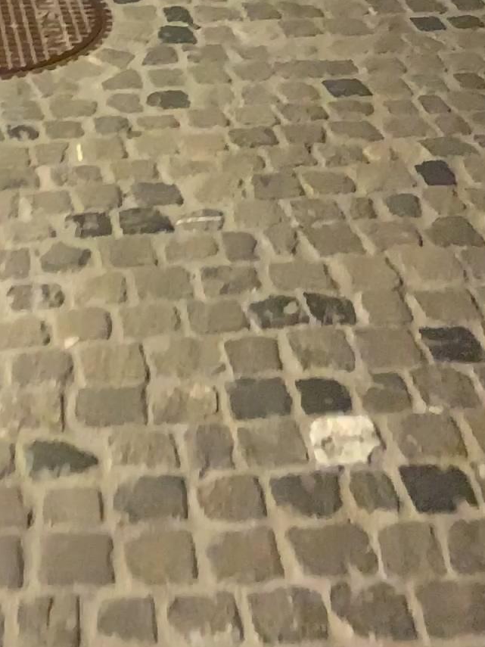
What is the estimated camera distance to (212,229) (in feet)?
7.00

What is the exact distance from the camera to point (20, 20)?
2.78 meters

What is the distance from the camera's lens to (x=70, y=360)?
72.3 inches

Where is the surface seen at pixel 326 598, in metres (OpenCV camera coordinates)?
(0.10, 0.33, 1.54)

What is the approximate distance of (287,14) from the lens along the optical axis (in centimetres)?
293

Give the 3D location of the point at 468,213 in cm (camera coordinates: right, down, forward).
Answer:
(42, -21, 224)

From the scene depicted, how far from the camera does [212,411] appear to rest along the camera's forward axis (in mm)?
1774

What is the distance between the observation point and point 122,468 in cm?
167

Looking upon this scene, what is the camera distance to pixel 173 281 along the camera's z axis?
2.01 m

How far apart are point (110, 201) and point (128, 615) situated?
90 cm

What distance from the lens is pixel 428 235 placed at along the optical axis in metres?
2.18

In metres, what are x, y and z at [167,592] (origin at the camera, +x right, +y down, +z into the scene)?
(-0.09, 0.33, 1.52)

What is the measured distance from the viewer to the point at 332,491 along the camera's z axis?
1679 mm
